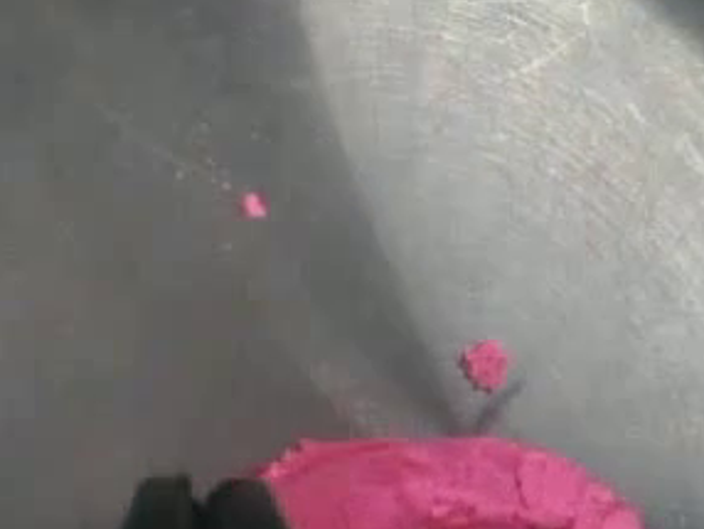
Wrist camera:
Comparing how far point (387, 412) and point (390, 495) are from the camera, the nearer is point (390, 495).
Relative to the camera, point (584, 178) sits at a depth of 0.231 metres.
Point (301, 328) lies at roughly 0.193 metres from the camera.
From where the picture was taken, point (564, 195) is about 0.228 metres away.
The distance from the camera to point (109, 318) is 0.177 metres.
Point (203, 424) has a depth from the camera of 0.180 metres.
